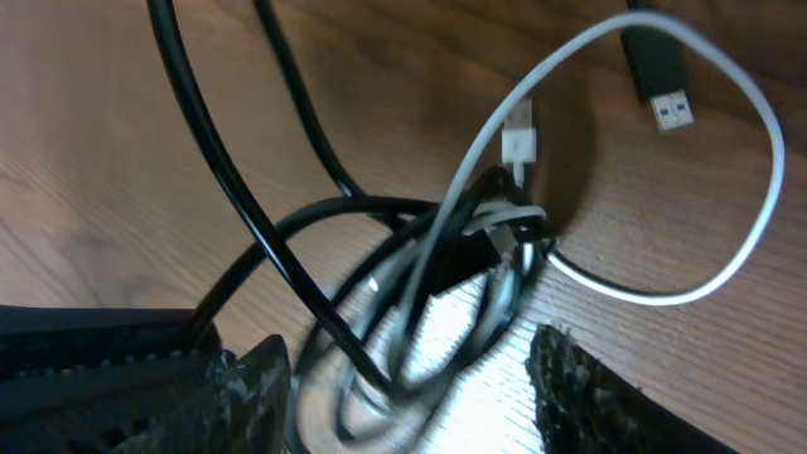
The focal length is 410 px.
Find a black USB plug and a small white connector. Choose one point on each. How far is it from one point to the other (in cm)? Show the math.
Black USB plug: pixel (651, 48), depth ≈ 14.9 cm
Small white connector: pixel (671, 105), depth ≈ 14.8 cm
Difference across the image ≈ 2.2 cm
Depth difference = 14.9 - 14.8 = 0.1 cm
Straight-line distance = sqrt(difference across the image^2 + depth difference^2) = sqrt(2.2^2 + 0.1^2) = 2.2 cm
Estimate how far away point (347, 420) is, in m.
0.242
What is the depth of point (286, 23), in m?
0.222
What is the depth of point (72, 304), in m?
0.381
